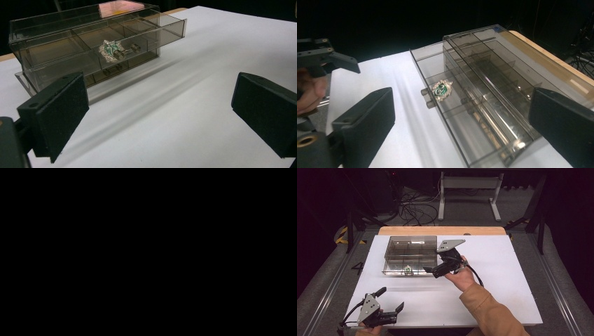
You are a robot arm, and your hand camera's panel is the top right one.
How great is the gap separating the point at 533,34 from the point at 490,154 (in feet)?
5.150

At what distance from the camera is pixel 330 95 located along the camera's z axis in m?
0.340

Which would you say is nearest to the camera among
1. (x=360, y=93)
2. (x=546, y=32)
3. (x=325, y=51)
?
(x=325, y=51)

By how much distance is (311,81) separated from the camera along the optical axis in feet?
0.814

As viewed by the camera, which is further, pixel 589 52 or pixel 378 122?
pixel 589 52

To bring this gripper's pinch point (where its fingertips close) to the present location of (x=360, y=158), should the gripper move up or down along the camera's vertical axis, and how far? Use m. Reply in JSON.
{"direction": "down", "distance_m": 0.024}

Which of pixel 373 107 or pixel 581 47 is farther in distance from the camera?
pixel 581 47

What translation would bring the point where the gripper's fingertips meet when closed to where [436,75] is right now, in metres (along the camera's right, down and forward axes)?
(-0.023, -0.020, 0.139)

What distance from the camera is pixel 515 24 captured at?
1374mm

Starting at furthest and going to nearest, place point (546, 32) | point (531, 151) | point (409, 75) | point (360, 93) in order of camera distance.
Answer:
point (546, 32) → point (409, 75) → point (360, 93) → point (531, 151)

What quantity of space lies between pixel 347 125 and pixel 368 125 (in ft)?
0.034

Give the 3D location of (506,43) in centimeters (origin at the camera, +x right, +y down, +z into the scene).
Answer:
(12.8, -8.3, 31.5)

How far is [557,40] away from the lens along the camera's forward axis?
135.1cm

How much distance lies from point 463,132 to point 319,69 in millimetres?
256

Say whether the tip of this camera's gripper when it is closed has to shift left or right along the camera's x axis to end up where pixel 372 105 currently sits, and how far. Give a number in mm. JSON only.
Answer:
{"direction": "left", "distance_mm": 42}

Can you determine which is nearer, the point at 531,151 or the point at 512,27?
the point at 531,151

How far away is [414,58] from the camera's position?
0.271 meters

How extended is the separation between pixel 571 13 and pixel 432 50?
1.458m

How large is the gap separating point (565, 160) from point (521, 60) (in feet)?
0.592

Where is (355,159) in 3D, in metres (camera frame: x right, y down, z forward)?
(-0.035, 0.030, 0.059)

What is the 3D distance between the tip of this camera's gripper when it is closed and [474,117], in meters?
0.199

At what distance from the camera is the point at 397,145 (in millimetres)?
262

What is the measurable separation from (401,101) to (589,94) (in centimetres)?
31.6

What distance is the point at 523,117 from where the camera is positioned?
175mm

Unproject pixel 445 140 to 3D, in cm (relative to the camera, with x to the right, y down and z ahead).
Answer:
(0.0, 10.0, 26.7)

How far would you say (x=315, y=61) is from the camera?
21.5 cm

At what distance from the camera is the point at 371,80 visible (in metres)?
0.371
